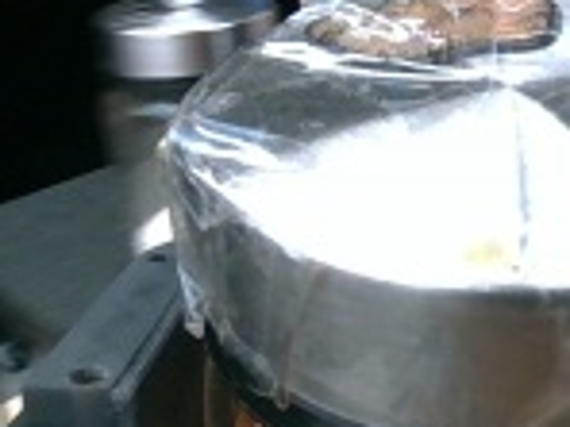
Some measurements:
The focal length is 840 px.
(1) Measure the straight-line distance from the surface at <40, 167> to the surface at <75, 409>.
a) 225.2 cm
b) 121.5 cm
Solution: b
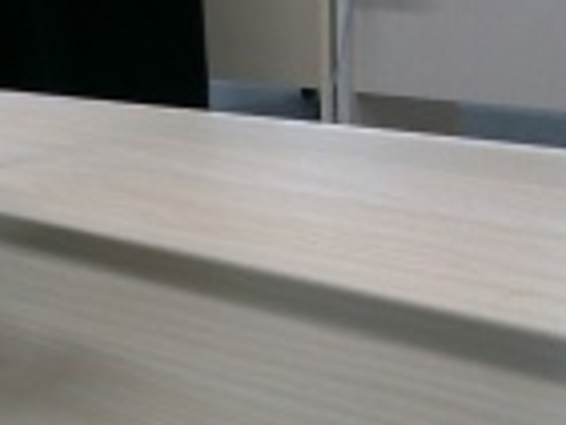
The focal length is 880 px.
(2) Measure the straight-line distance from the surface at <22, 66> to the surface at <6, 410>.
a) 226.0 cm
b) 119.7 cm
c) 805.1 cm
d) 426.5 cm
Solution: b
